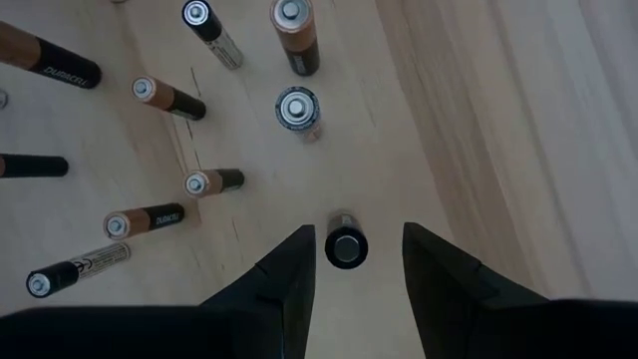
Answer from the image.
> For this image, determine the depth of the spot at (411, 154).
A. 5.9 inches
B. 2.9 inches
A
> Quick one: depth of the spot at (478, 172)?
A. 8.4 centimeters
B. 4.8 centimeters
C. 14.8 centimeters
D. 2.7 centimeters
C
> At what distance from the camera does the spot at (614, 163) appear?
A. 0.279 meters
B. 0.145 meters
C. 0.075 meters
B
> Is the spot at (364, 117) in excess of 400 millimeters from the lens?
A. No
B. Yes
A
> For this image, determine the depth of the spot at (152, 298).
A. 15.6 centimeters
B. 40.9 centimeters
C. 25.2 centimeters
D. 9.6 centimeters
A
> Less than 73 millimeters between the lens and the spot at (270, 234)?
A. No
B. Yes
A
